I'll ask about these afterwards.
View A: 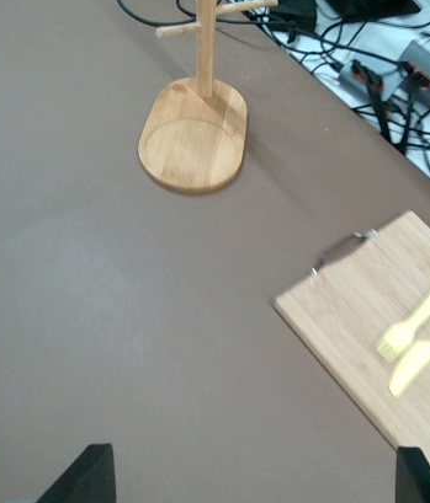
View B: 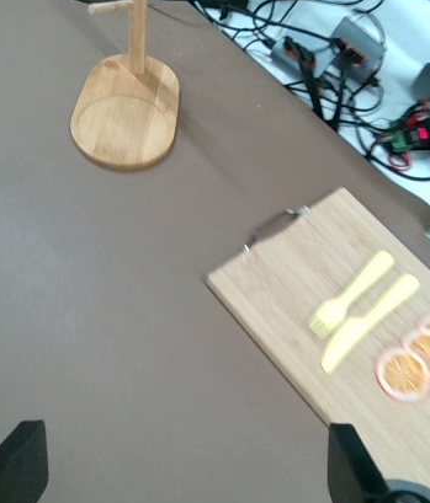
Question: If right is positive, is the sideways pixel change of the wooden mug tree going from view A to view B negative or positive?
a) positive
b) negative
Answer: b

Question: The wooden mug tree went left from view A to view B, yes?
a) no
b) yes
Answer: b

